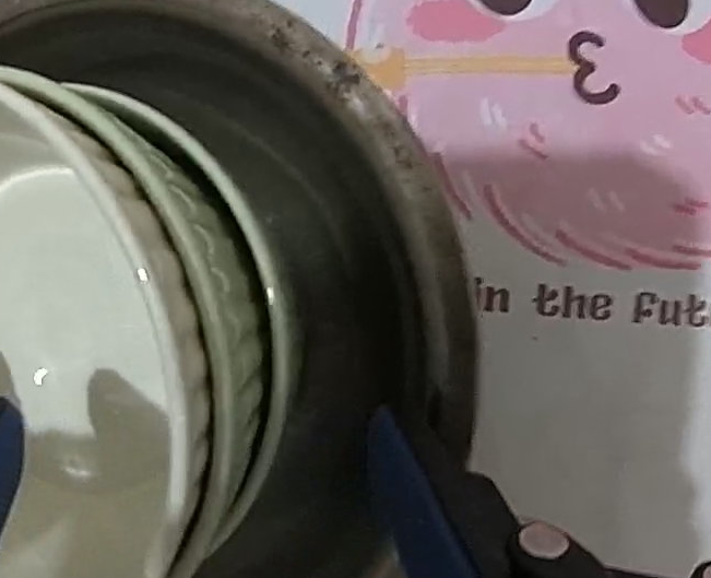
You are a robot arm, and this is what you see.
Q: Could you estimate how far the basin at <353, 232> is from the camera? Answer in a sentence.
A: The basin at <353, 232> has a depth from the camera of 0.137m.
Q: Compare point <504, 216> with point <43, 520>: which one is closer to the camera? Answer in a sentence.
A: In the depth comparison of point <504, 216> and point <43, 520>, the closer one is point <43, 520>.
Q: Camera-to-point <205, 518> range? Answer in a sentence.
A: Looking through the camera, point <205, 518> is about 0.101m away.
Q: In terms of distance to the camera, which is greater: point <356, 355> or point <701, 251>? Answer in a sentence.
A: Of point <356, 355> and point <701, 251>, the one sitting further away is point <701, 251>.
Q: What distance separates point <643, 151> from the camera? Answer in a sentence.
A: The distance from the camera to point <643, 151> is 0.164m.
